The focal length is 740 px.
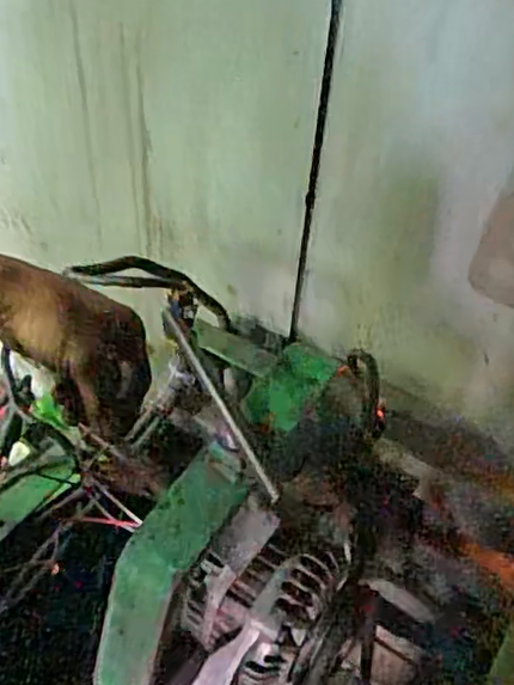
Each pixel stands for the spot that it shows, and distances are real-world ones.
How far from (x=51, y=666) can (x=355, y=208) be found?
53.4cm

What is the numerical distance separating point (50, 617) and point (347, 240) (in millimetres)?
492

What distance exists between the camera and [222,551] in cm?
47.7

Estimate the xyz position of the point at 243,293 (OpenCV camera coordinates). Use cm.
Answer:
(-1.8, -5.8, 97.2)

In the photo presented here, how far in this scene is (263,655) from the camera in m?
0.461

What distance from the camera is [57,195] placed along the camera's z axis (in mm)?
1137

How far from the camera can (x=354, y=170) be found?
2.543ft

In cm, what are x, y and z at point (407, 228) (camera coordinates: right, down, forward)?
(15.8, -11.4, 78.8)

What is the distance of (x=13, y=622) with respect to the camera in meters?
0.585

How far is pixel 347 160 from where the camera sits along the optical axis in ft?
2.536

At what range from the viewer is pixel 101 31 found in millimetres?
928

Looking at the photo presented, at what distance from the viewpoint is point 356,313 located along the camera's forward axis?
33.91 inches

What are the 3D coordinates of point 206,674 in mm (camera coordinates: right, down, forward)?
(-34, 221, 467)

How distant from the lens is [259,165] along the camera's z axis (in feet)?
2.804
